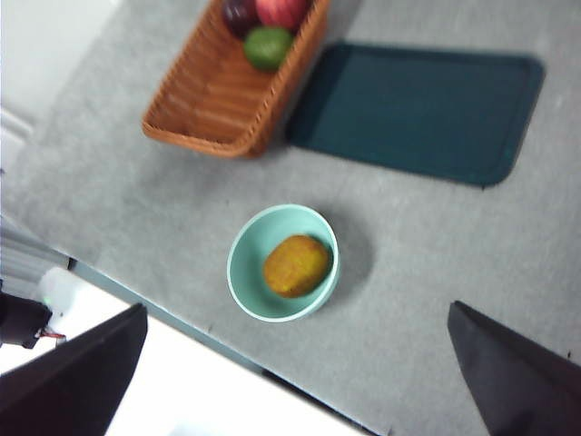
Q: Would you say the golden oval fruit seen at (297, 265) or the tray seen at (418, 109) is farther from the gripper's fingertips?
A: the tray
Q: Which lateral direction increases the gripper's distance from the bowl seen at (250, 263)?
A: right
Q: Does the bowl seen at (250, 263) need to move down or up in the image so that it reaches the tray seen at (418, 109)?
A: up
